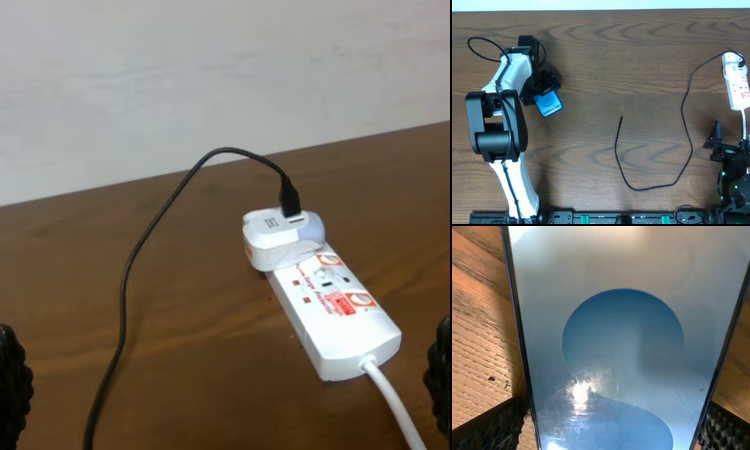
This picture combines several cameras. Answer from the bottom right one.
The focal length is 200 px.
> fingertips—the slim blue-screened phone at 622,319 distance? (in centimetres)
5 centimetres
